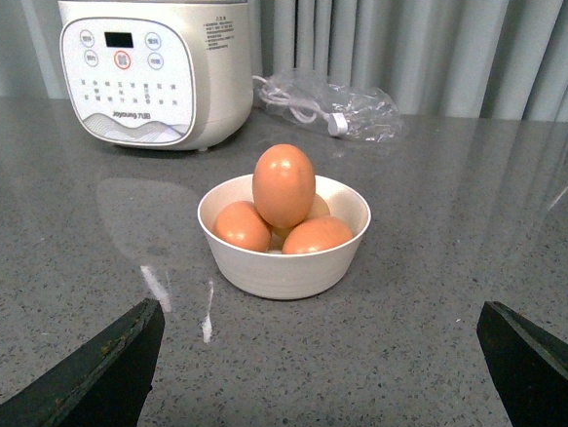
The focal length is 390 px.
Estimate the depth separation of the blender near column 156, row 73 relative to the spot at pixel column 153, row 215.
About 5.3 centimeters
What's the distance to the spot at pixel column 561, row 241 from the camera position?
About 32.5 centimeters
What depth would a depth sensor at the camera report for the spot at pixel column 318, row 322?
About 23.6 centimeters
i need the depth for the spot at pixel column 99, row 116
About 43.9 centimeters
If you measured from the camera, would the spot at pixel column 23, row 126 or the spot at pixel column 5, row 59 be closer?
The spot at pixel column 23, row 126
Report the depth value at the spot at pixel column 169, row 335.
About 22.6 centimeters
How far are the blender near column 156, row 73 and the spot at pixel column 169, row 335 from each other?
About 28.9 centimeters
